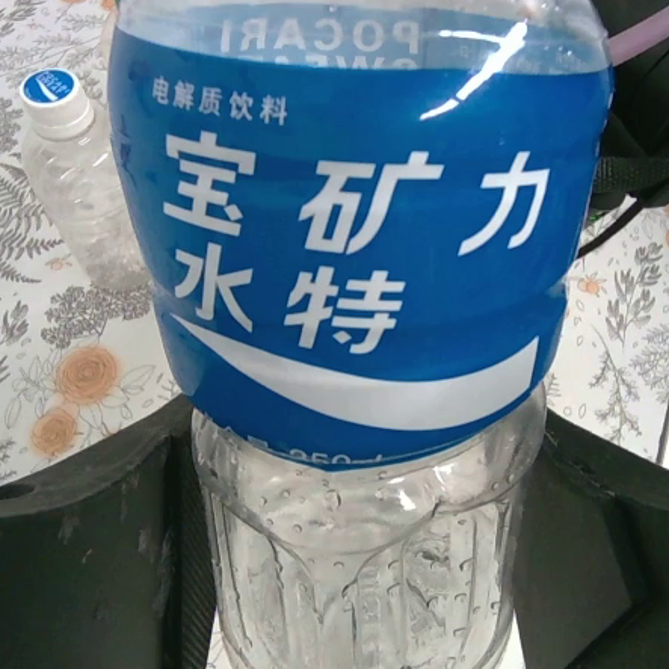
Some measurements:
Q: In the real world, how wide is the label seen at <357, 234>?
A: 5.4 centimetres
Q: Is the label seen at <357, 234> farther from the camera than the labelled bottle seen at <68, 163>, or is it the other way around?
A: the labelled bottle
